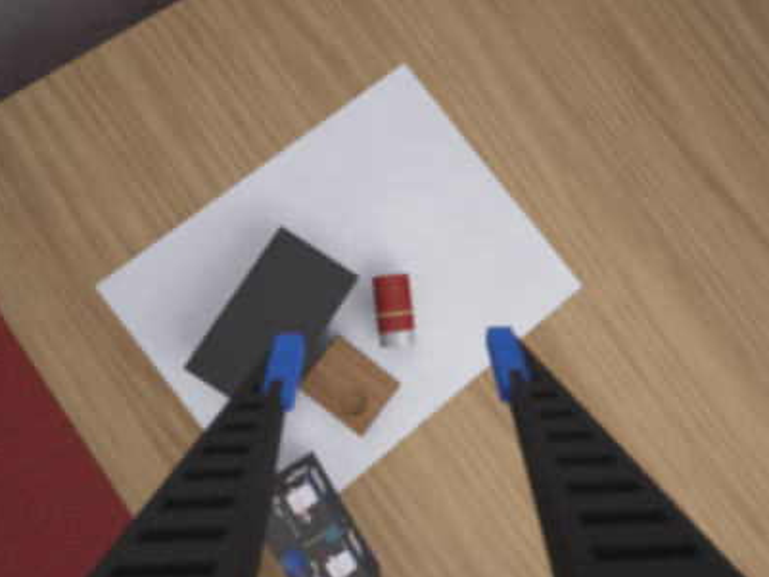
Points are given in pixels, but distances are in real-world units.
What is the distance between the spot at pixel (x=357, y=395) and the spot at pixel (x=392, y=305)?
3.3 inches

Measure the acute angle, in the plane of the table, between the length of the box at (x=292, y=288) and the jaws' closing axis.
55°

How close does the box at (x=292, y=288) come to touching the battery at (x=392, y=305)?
0.4 inches

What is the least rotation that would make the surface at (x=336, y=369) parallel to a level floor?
0°

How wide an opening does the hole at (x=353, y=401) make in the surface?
0.9 inches

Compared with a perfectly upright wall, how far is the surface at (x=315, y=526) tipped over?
90°

